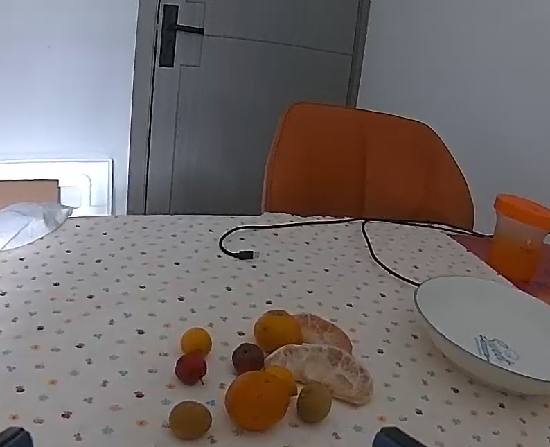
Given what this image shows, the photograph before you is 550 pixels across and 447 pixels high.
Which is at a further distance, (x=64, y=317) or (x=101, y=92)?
(x=101, y=92)

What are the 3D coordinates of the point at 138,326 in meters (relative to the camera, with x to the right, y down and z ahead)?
(-0.120, 0.090, 0.435)

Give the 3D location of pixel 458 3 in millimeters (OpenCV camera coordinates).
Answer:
(587, -706, 1454)

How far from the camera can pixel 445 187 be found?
1.062 metres

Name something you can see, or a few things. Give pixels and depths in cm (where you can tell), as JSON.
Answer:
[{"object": "white bowl", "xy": [454, 325]}, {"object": "black cable", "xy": [313, 224]}, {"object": "orange chair", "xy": [364, 165], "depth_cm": 106.5}]

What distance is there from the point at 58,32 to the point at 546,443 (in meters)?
1.802

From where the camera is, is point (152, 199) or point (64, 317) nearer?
point (64, 317)

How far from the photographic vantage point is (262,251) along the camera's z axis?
643 mm

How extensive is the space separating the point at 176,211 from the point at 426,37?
3.696ft

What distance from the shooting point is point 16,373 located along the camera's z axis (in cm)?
34.2

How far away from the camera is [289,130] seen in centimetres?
96.8

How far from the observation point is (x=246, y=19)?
182.5 cm

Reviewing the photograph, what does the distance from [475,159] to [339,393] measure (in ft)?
4.036

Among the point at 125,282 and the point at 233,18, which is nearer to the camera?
the point at 125,282

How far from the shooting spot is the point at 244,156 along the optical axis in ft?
6.540

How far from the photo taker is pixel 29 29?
61.92 inches

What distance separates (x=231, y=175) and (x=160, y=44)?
1.887ft

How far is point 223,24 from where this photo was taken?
1.800m
